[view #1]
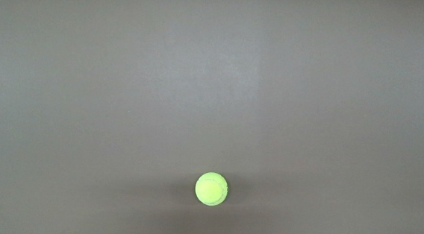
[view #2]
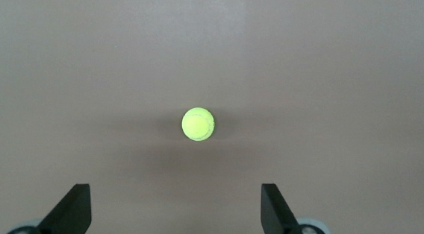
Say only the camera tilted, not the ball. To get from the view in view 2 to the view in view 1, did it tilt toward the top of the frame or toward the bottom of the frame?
Toward the top of the frame.
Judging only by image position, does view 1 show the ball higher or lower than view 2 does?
Lower.
